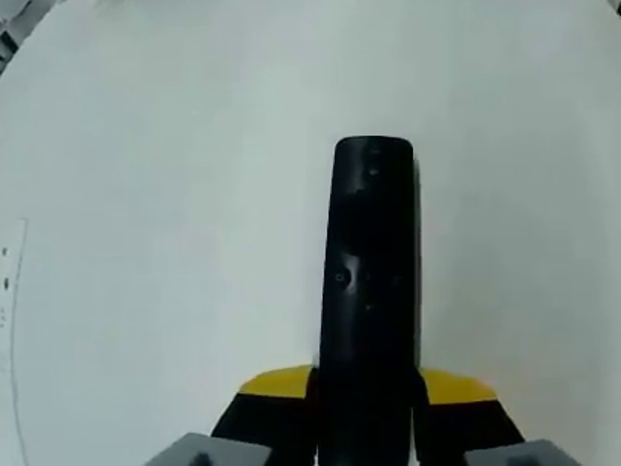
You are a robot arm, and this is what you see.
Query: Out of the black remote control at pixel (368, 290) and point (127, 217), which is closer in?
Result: It's the black remote control at pixel (368, 290).
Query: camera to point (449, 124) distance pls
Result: I'd estimate 16 centimeters.
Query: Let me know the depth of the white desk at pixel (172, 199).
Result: Roughly 18 centimeters from the viewpoint.
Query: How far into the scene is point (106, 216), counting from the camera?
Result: It's 18 centimeters away.
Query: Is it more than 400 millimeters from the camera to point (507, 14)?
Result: No.
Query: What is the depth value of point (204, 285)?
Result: Maybe 16 centimeters.
